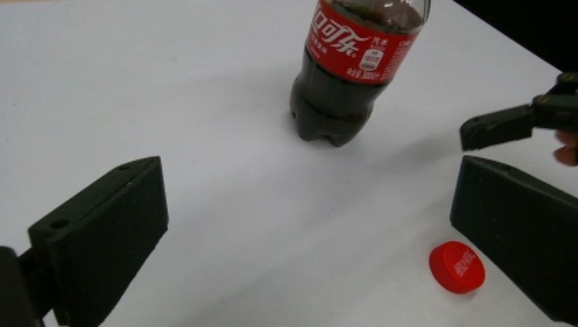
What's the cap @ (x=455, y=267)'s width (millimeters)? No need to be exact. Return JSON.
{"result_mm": 31}
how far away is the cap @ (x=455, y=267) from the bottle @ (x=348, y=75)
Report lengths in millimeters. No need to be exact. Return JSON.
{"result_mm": 132}
